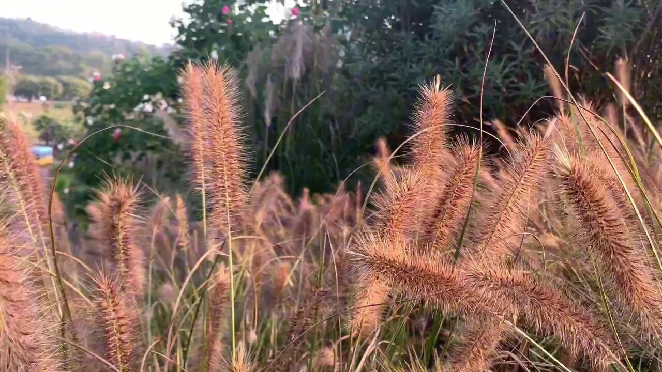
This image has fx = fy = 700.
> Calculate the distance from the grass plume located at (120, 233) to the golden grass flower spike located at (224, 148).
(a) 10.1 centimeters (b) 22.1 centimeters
(a)
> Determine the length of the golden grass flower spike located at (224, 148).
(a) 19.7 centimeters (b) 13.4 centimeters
(b)
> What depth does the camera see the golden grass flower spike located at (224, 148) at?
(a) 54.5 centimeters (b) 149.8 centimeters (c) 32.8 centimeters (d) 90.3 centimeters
(a)
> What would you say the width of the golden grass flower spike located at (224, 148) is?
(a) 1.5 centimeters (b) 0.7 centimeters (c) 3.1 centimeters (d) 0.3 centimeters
(c)
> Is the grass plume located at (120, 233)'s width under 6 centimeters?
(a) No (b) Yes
(b)
